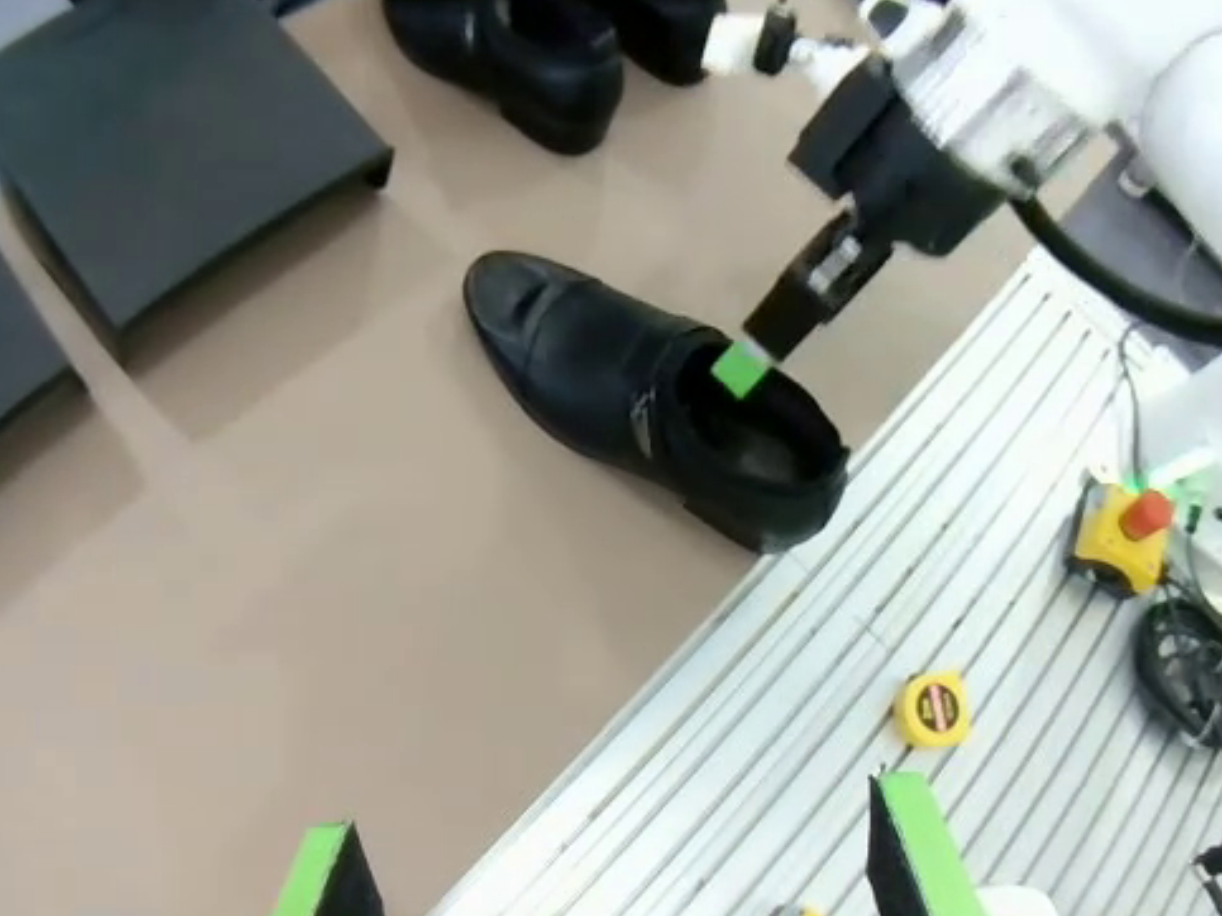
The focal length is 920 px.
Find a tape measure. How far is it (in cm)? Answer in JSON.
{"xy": [932, 709], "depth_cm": 69.0}
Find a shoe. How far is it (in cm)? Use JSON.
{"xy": [611, 373], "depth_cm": 52.9}
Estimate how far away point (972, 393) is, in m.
0.823
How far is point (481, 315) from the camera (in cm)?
56.6
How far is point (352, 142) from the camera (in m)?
0.539
